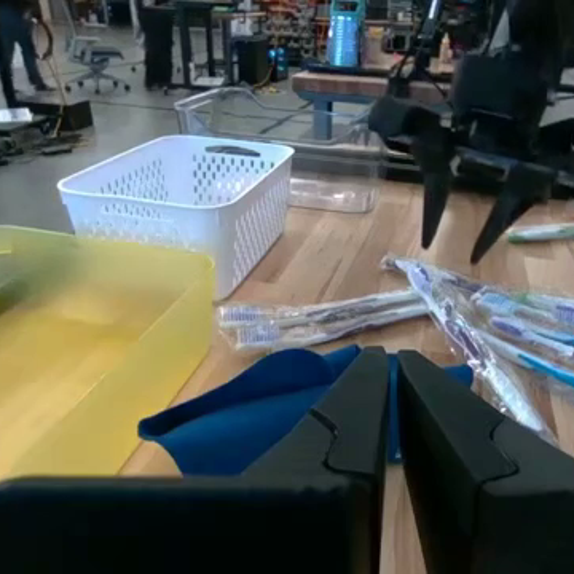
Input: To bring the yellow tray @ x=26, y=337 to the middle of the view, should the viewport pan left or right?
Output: Left.
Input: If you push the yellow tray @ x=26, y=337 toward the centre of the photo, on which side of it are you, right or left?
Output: Left.
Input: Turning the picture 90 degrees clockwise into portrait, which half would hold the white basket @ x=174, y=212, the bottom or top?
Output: Top.
